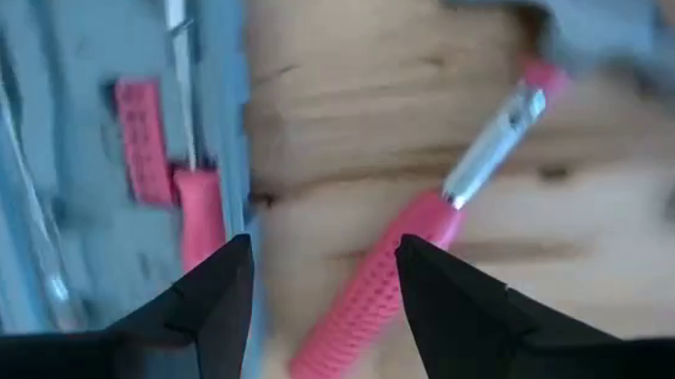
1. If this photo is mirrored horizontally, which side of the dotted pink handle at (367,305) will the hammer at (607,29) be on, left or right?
Left.
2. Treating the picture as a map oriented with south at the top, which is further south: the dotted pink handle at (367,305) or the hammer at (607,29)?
The hammer.
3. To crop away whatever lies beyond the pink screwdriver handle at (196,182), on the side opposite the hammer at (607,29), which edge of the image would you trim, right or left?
Left.
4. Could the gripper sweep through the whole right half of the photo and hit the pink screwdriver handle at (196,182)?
No.
